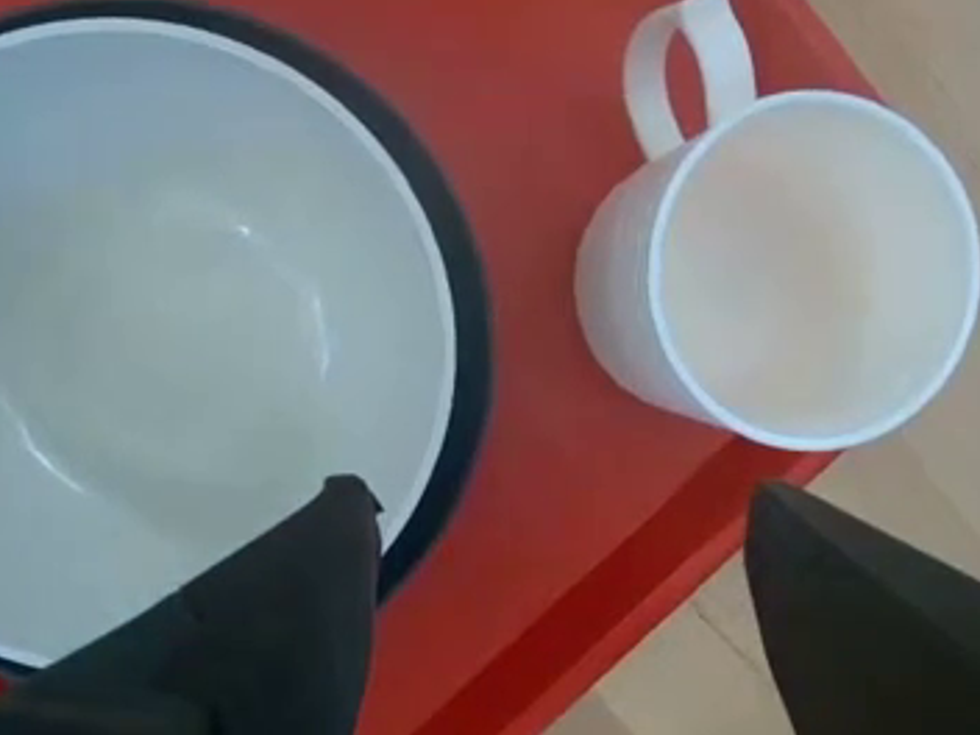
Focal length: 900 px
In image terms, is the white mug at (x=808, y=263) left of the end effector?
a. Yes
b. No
b
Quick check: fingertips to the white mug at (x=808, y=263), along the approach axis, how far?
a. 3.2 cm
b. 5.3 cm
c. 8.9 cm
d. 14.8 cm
d
